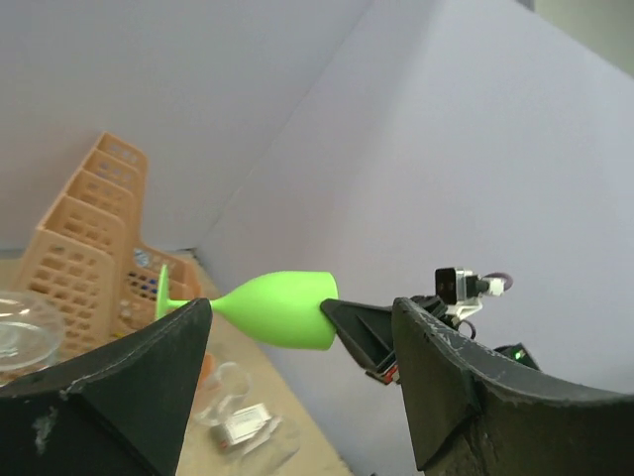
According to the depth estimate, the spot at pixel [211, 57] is seventy centimetres from the camera.
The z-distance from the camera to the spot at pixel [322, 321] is thirty-seven centimetres.
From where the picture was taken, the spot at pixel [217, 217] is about one hundred six centimetres away.
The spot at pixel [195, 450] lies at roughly sixty-three centimetres from the camera.
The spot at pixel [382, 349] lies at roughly thirty-six centimetres from the camera.
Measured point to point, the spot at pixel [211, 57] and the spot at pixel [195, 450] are sixty-eight centimetres apart.
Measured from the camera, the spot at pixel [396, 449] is eighty-two centimetres away.
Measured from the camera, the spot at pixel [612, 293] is sixty-seven centimetres away.
